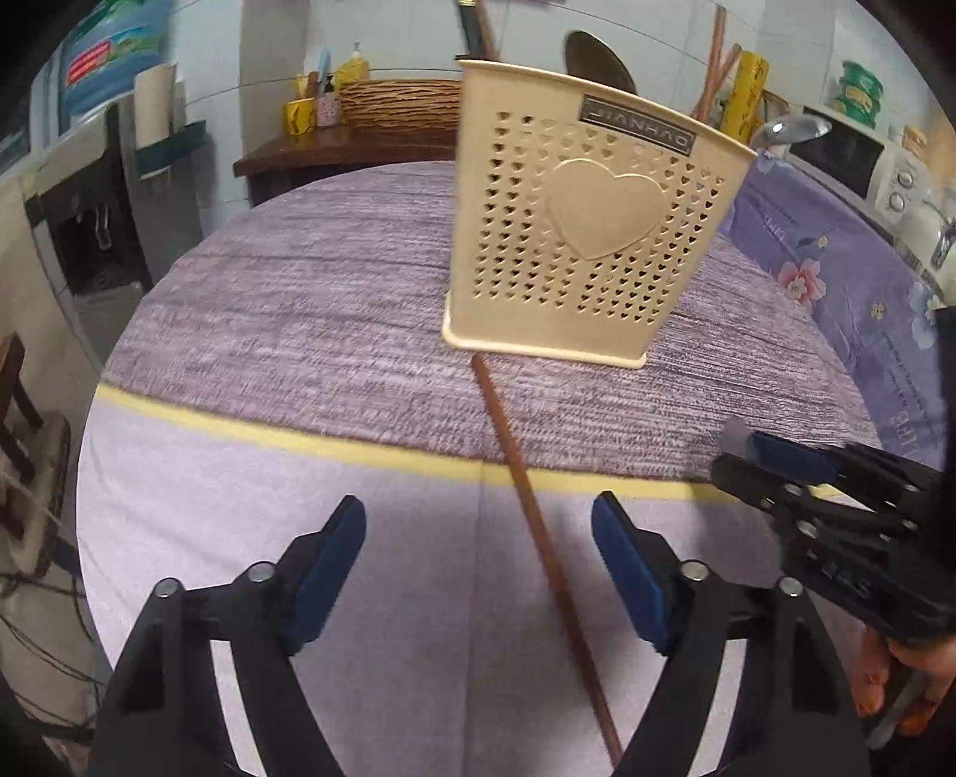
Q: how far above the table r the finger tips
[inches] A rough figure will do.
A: 1 inch.
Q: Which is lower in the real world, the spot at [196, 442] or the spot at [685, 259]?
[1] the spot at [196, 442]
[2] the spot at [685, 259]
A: 1
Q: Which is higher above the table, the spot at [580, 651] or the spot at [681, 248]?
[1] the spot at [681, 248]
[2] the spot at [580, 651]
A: 1
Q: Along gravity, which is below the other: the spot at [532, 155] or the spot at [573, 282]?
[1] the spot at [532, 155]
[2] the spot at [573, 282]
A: 2
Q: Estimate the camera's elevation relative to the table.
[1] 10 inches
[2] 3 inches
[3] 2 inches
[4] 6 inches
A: 4
